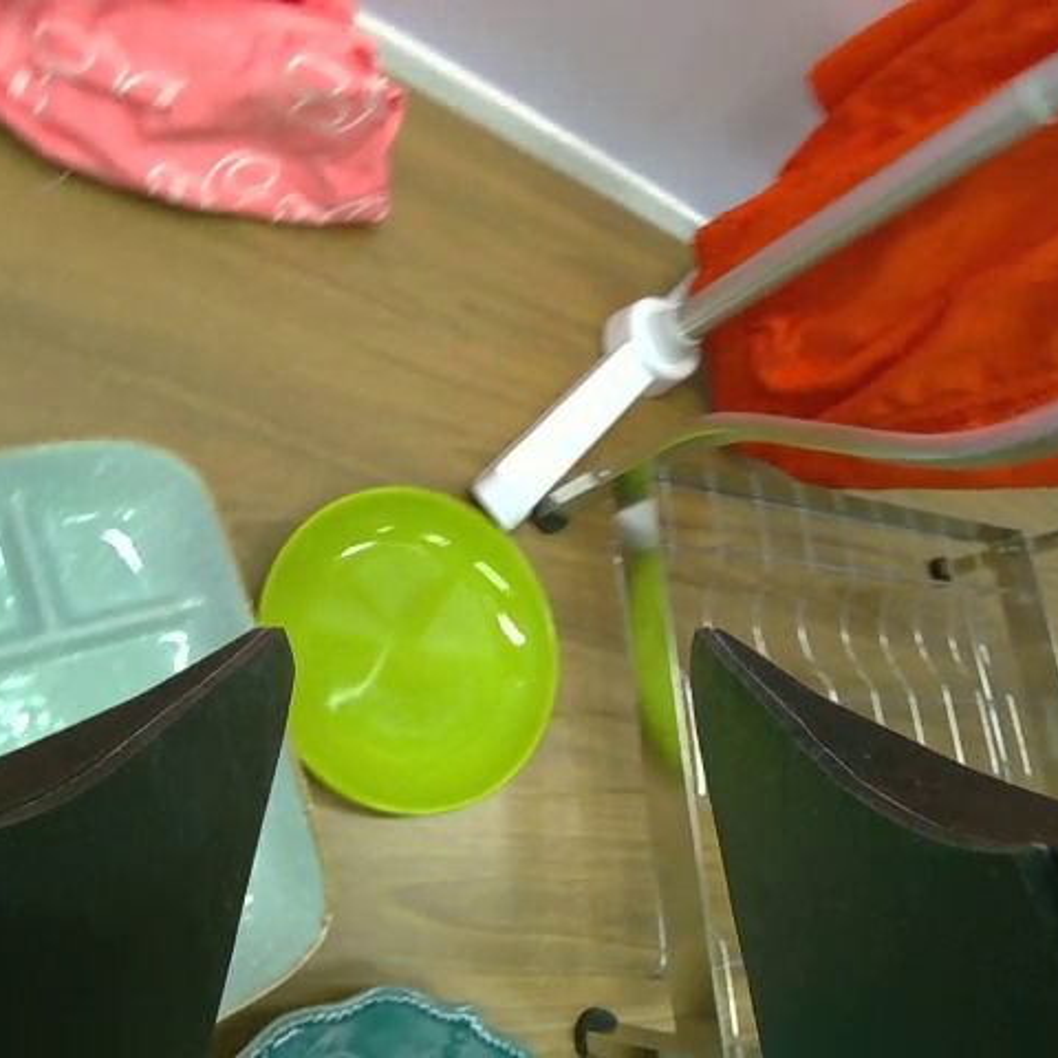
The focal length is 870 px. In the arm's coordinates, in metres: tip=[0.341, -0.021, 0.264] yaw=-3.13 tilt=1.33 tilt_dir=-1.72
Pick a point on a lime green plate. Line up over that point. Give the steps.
Lime green plate: pixel (413, 611)
Where the gripper would land: (170, 794)
Gap right in the picture ≈ 0.096 m
Gap up in the picture ≈ 0.090 m
Picture right, in the arm's axes = (cos(yaw), sin(yaw)) = (cos(-3.13), sin(-3.13)) = (-1.000, -0.012)
Picture up, in the arm's axes = (-sin(yaw), cos(yaw)) = (0.012, -1.000)
Move = gap right · picture right + gap up · picture up = 0.096 · (-1.000, -0.012) + 0.090 · (0.012, -1.000) = (-0.095, -0.091) m
Goal = tip + move = (0.341, -0.021) + (-0.095, -0.091) = (0.246, -0.112) m
Distance to move = √((-0.095)² + (-0.091)²) = 0.132 m
Lined up before moving (within 0.02 m)? 0.132 ≥ 0.02, so no
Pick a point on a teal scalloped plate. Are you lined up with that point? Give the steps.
Teal scalloped plate: pixel (382, 1023)
Where the gripper would land: (170, 794)
Gap right in the picture ≈ 0.088 m
Gap up in the picture ≈ -0.083 m
Picture right, in the arm's axes = (cos(yaw), sin(yaw)) = (cos(-3.13), sin(-3.13)) = (-1.000, -0.012)
Picture up, in the arm's axes = (-sin(yaw), cos(yaw)) = (0.012, -1.000)
Move = gap right · picture right + gap up · picture up = 0.088 · (-1.000, -0.012) + (-0.083) · (0.012, -1.000) = (-0.089, 0.082) m
Goal = tip + move = (0.341, -0.021) + (-0.089, 0.082) = (0.252, 0.061) m
Distance to move = √((-0.089)² + 0.082²) = 0.121 m
Lined up (within 0.02 m)? 0.121 ≥ 0.02, so no
